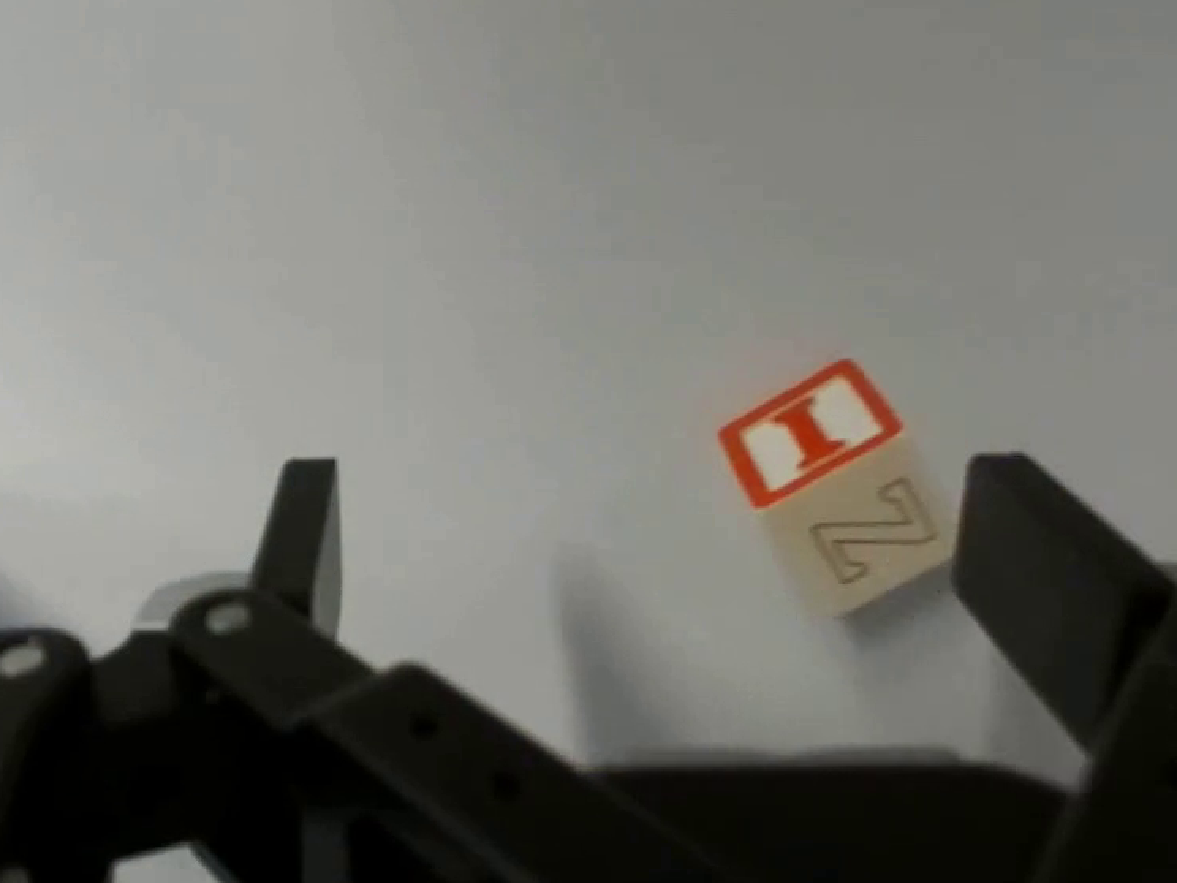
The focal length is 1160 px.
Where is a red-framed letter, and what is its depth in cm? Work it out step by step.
Position in the image: (851, 499)
Edge pixels: (786, 389), (892, 591)
Apparent span = √((892 − 786)² + (591 − 389)²) = 228 px
Actual span ≈ 4.3 cm
Distance from the camera = focal length × actual span / apparent span = 1160 × 4.3 / 228 = 21.9 cm
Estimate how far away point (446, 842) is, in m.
0.08
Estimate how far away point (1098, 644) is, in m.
0.13
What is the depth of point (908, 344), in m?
0.23
